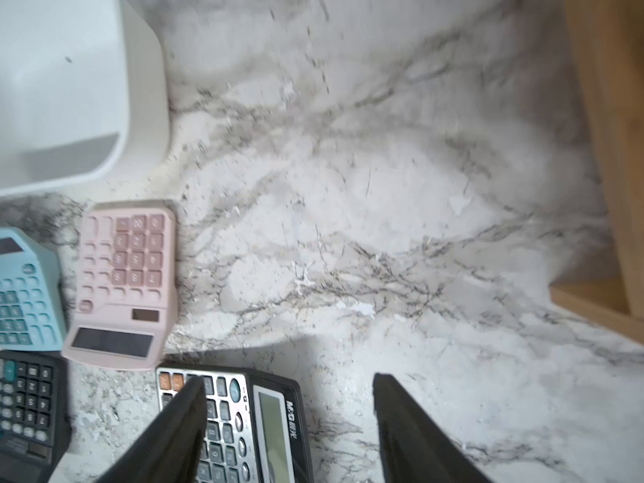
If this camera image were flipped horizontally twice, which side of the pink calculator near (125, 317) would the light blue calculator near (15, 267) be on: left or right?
Left.

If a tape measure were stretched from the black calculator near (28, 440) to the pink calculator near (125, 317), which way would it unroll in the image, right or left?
Right.

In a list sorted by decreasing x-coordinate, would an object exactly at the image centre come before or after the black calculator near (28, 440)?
Before.

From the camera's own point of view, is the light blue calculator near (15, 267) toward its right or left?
Left.

